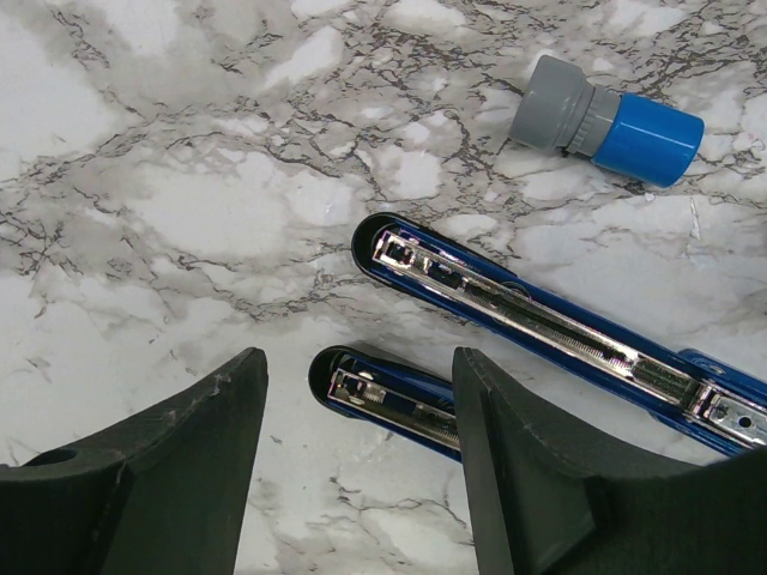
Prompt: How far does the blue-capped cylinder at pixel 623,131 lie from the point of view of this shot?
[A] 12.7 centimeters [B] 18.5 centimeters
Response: B

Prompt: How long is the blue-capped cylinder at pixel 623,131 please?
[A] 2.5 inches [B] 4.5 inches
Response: A

